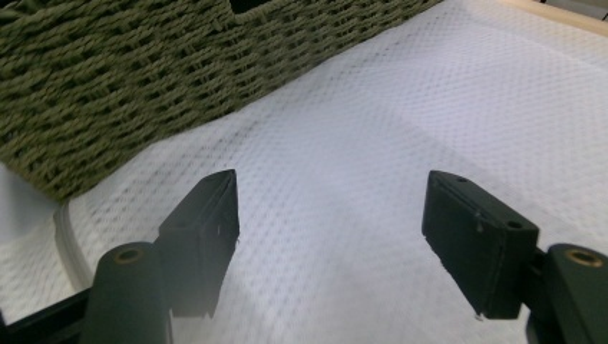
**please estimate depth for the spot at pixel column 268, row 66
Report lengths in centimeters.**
About 22.9 centimeters from the camera.

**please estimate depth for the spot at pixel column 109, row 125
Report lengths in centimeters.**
About 18.6 centimeters from the camera.

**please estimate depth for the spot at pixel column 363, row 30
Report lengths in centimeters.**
About 26.2 centimeters from the camera.

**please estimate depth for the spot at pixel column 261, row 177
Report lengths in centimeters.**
About 19.9 centimeters from the camera.

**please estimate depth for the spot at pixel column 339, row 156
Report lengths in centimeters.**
About 20.3 centimeters from the camera.

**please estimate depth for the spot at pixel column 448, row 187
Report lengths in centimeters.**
About 8.7 centimeters from the camera.

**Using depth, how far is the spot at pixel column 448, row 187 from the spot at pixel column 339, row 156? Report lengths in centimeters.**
roughly 11.9 centimeters

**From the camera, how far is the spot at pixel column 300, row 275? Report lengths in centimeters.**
I'd estimate 15.9 centimeters.

